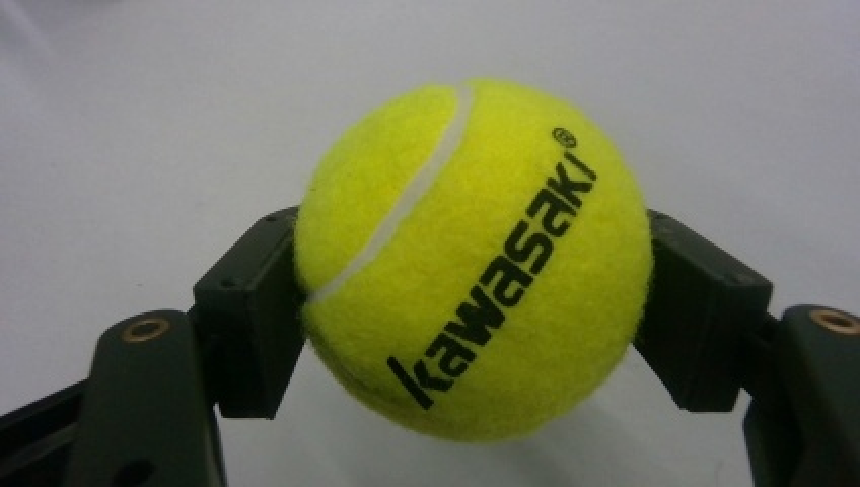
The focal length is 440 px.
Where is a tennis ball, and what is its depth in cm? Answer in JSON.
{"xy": [473, 238], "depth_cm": 6.6}
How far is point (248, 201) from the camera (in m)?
0.18
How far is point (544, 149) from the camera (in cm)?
6.9
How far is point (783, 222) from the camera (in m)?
0.16
